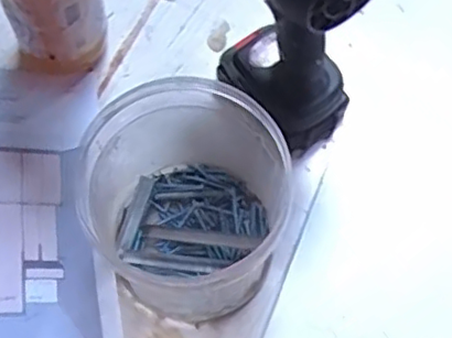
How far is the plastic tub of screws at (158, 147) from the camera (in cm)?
50.1
